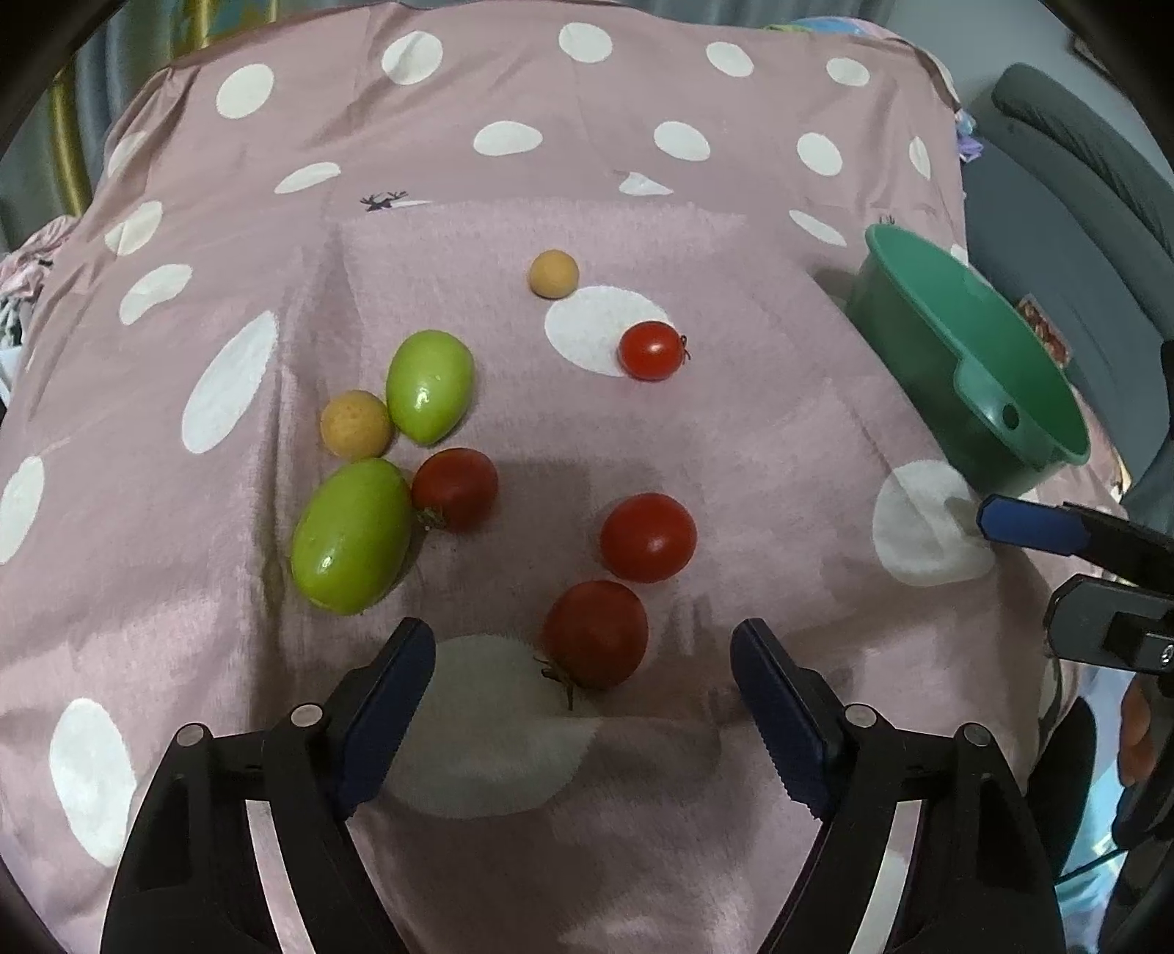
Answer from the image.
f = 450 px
(1) Seen from the camera, does the dark red tomato near (650, 534) appear closer or farther than the spotted pink cloth near (320, 190)?
Solution: Closer.
(2) The camera is staying still. Which way should the green bowl near (923, 339) move so it's centred from side to side in the photo?
Solution: Left.
(3) For the green bowl near (923, 339) to end up at the small red tomato near (654, 352), does it shift right or left?
Solution: Left.
